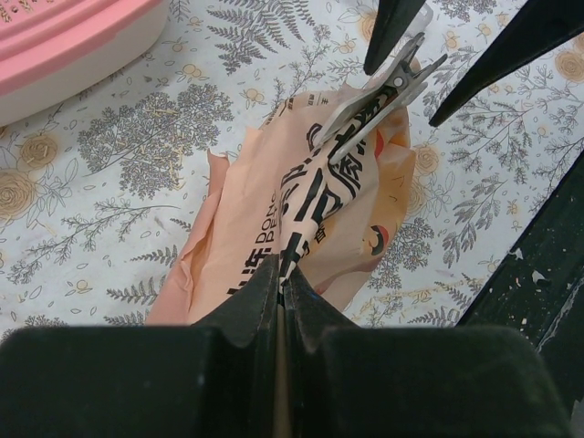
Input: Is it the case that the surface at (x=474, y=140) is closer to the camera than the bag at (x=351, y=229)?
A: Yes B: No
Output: B
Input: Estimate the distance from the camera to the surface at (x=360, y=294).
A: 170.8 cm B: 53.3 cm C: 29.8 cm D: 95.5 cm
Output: C
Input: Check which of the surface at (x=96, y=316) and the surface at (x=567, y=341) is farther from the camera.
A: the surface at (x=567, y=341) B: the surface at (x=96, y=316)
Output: A
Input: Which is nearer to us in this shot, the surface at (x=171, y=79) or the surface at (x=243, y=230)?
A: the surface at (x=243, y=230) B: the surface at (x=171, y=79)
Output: A
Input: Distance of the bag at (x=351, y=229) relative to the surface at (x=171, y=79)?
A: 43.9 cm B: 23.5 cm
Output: B
